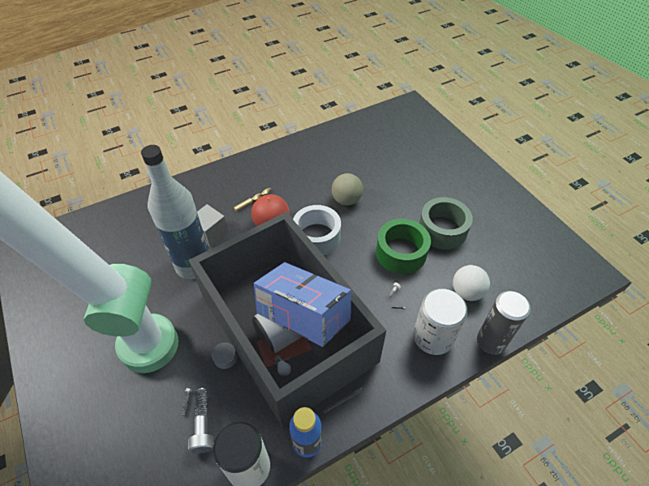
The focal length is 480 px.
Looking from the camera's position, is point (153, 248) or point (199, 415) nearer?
point (199, 415)

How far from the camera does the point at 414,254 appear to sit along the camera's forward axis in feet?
3.041

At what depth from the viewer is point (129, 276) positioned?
72.3cm

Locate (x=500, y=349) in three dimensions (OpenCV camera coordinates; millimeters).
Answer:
(306, 185, 831)

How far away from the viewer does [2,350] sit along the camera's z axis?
1.680 meters

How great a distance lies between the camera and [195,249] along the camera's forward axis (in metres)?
0.890

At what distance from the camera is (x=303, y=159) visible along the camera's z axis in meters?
1.163

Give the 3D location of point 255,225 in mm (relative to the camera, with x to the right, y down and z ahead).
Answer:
(-150, -38, 1036)

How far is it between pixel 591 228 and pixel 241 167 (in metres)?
1.599

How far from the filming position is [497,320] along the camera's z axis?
771 mm

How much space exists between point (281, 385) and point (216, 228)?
13.91 inches

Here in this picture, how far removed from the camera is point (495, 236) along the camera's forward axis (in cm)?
101.5

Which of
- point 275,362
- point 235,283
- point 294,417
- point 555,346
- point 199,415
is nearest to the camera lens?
point 294,417

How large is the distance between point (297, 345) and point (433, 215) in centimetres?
41.7

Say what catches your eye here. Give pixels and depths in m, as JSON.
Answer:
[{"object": "bottle", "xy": [306, 432], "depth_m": 0.674}, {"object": "can", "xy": [503, 322], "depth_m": 0.764}, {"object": "box", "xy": [303, 303], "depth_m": 0.734}]

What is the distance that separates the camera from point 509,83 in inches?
104.83

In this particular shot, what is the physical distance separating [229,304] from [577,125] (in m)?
2.232

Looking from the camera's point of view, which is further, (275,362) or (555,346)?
(555,346)
